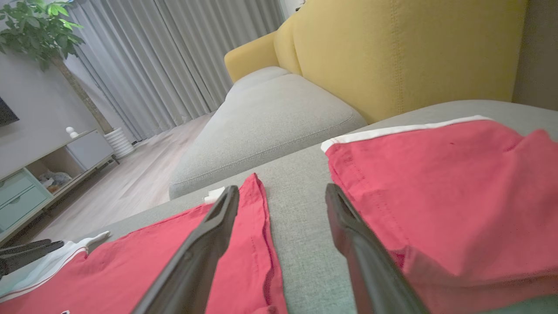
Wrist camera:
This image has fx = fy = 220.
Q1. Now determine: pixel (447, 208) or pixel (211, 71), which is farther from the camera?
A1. pixel (211, 71)

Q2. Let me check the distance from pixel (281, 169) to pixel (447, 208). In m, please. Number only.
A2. 0.22

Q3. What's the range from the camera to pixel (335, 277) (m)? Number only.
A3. 0.15

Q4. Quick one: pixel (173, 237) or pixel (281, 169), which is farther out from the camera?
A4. pixel (281, 169)

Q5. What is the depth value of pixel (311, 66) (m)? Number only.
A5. 1.09

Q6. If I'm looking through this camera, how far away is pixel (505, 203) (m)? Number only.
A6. 0.12

